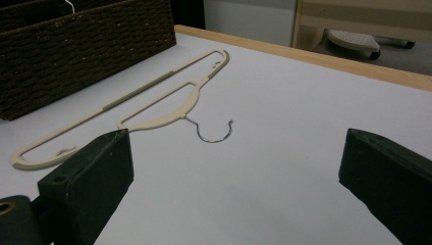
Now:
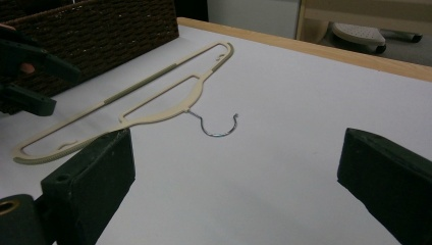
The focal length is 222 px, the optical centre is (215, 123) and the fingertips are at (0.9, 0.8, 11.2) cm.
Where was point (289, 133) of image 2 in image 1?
[284, 138]
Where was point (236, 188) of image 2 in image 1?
[232, 192]
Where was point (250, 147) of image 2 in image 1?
[245, 152]
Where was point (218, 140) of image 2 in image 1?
[214, 145]
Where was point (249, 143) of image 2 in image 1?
[244, 148]
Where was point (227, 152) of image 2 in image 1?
[223, 157]
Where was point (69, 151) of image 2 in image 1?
[68, 157]
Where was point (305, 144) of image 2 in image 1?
[299, 149]
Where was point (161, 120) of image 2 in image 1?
[158, 126]
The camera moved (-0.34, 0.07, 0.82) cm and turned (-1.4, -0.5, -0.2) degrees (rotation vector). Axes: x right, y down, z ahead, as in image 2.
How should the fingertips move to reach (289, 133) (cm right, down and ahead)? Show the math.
Match in image 1: (284, 138)
Lens distortion: small
Without the rotation = (284, 138) rotated by (1.4, 0.5, 0.2) degrees = (286, 133)
Disparity in x = 286 - 289 = -3 px, too small to triangulate
Estimated depth ≈ 27.4 cm
Right of the camera ≈ 9.3 cm
Down from the camera ≈ 1.3 cm
Offset = (right, down, depth) - fingertips = (9.3, 1.3, 27.4) - (0.9, 0.8, 11.2) = (8.4, 0.5, 16.2) cm
Between the fingers? no
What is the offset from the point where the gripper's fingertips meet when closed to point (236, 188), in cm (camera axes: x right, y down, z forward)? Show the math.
Match in image 1: (232, 192)
Lens distortion: small
Without the rotation = (232, 192) rotated by (1.4, 0.5, 0.2) degrees = (234, 186)
Disparity in x = 234 - 236 = -2 px, too small to triangulate
Estimated depth ≈ 22.5 cm
Right of the camera = (x - centre x) · depth / focal length = (236 - 215) · 22.5 / 222 = 2.1 cm
Down from the camera = (y - centre y) · depth / focal length = (188 - 123) · 22.5 / 222 = 6.6 cm
Offset = (right, down, depth) - fingertips = (2.1, 6.6, 22.5) - (0.9, 0.8, 11.2) = (1.2, 5.8, 11.3) cm
Between the fingers? no
